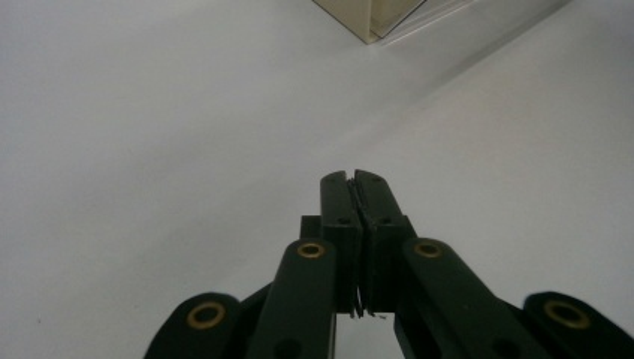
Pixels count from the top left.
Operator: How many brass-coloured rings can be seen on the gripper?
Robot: Four rings
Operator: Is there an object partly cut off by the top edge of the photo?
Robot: Yes, there is
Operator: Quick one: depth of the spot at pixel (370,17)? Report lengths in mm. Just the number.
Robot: 237
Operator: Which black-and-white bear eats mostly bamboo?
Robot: The giant panda eats mostly bamboo.
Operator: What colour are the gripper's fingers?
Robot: The gripper's fingers are black.
